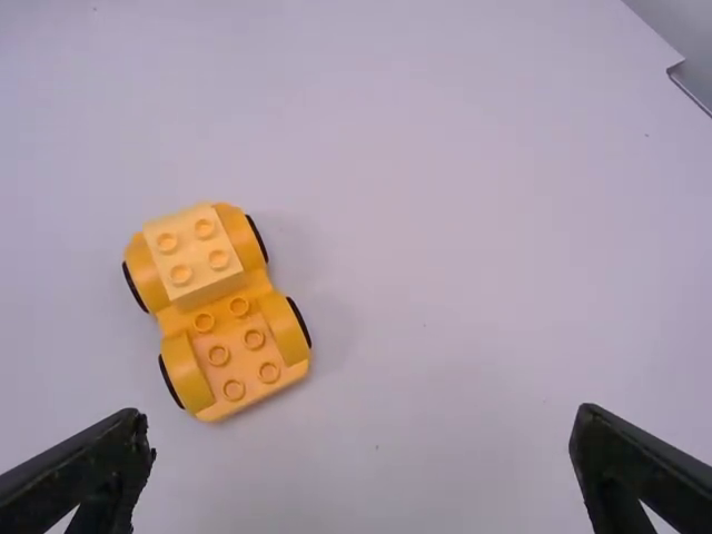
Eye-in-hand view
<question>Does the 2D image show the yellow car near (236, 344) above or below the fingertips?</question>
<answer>Above.</answer>
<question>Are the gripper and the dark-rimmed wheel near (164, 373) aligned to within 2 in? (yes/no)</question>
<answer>No.</answer>
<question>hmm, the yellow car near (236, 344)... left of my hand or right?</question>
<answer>Left.</answer>
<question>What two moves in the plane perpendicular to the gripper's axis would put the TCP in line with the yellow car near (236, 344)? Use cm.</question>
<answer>5.3 cm to the left and 3.7 cm down.</answer>
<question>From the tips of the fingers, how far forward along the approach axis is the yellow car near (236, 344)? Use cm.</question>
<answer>Approximately 8.4 cm.</answer>
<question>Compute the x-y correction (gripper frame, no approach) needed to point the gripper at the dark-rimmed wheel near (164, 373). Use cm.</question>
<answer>7.9 cm to the left and 4.0 cm down.</answer>
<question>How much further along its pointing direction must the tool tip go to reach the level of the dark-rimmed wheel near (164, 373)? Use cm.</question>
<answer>Approximately 6.9 cm.</answer>
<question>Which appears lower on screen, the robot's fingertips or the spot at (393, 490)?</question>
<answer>The spot at (393, 490).</answer>
